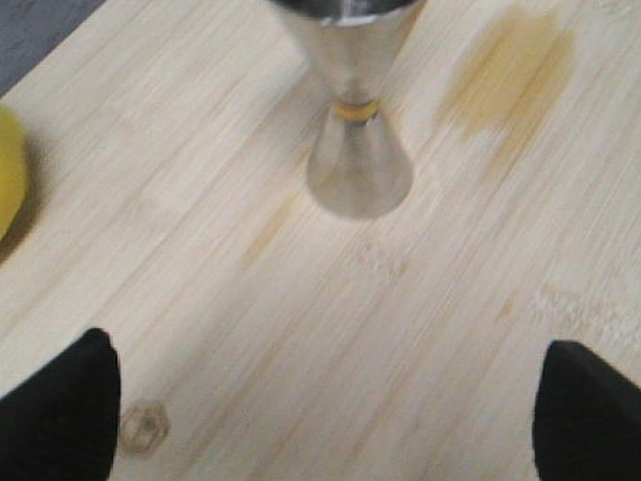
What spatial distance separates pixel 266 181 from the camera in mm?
266

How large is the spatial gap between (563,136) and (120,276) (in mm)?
175

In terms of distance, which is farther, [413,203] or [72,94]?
[72,94]

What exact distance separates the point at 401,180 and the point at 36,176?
13.9cm

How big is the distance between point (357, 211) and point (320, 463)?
87mm

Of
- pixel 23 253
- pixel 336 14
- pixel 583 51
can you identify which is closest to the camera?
pixel 336 14

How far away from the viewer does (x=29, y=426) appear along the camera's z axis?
8.5 centimetres

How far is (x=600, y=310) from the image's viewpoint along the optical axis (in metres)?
0.244

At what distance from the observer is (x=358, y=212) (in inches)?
10.07

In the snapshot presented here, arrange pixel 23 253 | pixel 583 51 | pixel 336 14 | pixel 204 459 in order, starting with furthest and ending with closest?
pixel 583 51, pixel 23 253, pixel 204 459, pixel 336 14

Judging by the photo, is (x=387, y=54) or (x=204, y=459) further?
(x=204, y=459)

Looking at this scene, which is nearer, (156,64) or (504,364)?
(504,364)

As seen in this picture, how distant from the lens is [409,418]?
0.228 metres

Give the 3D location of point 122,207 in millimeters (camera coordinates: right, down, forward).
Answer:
(-74, -13, 261)

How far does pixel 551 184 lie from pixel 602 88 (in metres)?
0.050

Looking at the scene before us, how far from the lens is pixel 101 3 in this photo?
12.90 inches

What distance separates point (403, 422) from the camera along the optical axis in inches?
8.96

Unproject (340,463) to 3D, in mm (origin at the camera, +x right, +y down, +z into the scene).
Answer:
(6, 68, 222)

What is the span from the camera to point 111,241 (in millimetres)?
255

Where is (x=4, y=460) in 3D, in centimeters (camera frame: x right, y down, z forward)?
(-3.4, 2.3, 7.8)

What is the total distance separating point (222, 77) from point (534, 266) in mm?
145

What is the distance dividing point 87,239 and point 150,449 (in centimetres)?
7.8

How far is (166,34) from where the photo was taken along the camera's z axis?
29.7 centimetres
